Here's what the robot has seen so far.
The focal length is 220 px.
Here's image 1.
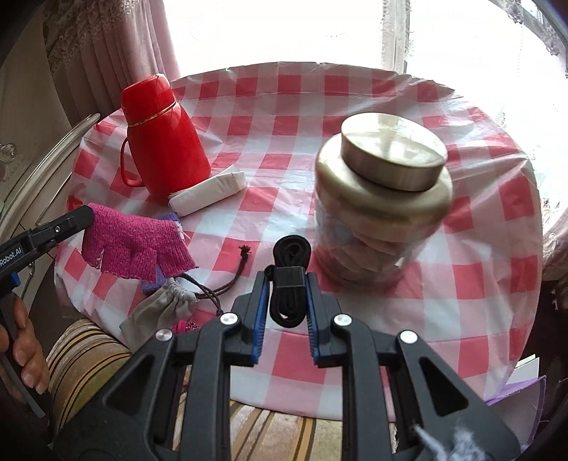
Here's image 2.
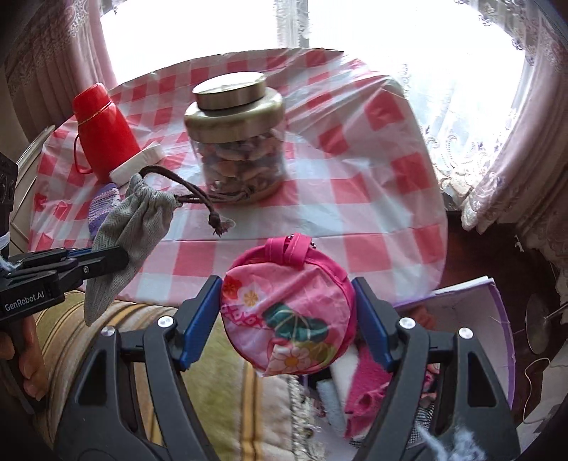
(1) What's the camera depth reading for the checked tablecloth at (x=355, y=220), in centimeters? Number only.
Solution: 29.7
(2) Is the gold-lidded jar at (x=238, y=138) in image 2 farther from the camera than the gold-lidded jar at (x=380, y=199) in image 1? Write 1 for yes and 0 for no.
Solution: 1
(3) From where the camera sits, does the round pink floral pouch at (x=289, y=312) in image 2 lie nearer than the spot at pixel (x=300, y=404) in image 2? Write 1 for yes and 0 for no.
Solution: 1
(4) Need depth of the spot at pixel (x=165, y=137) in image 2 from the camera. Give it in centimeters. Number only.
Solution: 48.6
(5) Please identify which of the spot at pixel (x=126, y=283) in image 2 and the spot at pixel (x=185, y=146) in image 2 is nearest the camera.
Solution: spot at pixel (x=126, y=283) in image 2
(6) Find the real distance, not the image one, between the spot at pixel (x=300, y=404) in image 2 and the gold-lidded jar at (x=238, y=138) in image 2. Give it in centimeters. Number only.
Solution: 28.0
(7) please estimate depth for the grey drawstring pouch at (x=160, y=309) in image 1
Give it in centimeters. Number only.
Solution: 21.9
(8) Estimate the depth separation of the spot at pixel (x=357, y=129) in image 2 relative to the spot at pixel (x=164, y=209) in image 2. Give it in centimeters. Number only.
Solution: 18.6
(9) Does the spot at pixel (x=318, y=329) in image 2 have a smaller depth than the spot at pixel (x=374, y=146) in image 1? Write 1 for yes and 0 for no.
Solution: 1
